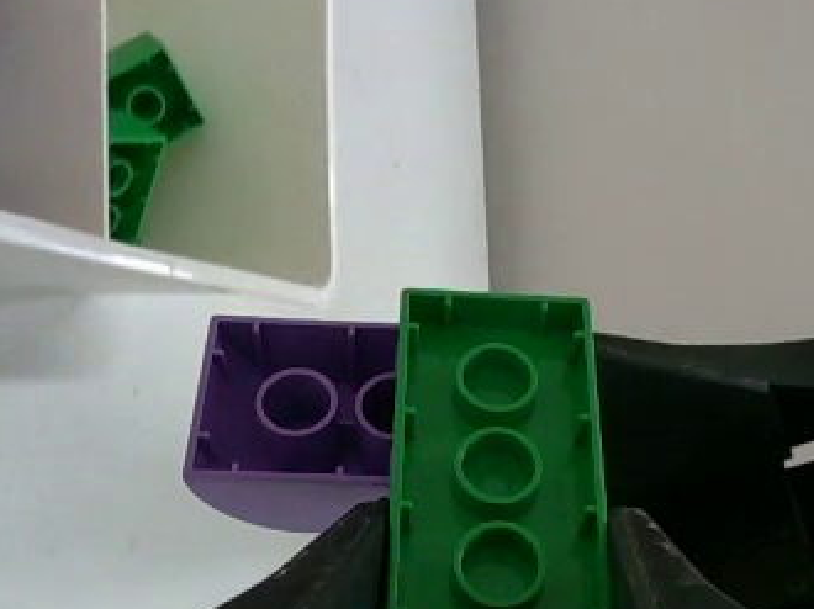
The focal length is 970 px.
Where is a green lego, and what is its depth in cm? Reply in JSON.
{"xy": [144, 82], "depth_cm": 32.8}
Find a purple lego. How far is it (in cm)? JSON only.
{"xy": [292, 422], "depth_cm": 17.2}
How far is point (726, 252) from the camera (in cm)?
79.0
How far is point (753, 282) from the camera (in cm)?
78.7
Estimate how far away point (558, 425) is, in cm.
15.4
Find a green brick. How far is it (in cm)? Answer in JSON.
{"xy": [501, 501], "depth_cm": 14.0}
